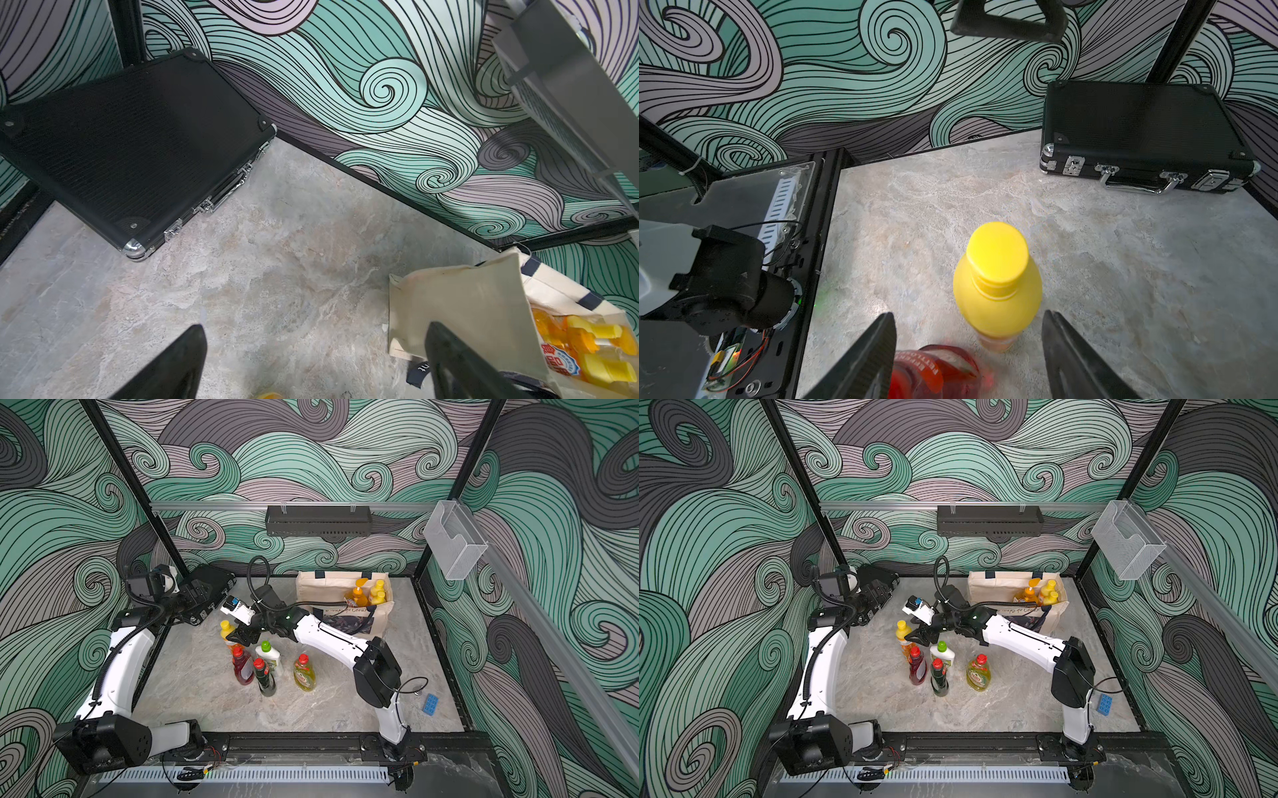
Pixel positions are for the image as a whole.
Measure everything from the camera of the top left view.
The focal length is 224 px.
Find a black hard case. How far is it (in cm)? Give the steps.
Pixel: (138, 145)
Edge pixels: (65, 207), (206, 56)
Span in pixels = sqrt((206 - 65)^2 + (207 - 56)^2) = 207 px
Actual span ≈ 30.0 cm
Distance from the camera = focal length * actual span / span in pixels = 224 * 30.0 / 207 = 32.5 cm
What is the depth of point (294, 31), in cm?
37.0
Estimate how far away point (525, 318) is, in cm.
27.4
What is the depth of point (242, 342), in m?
0.329
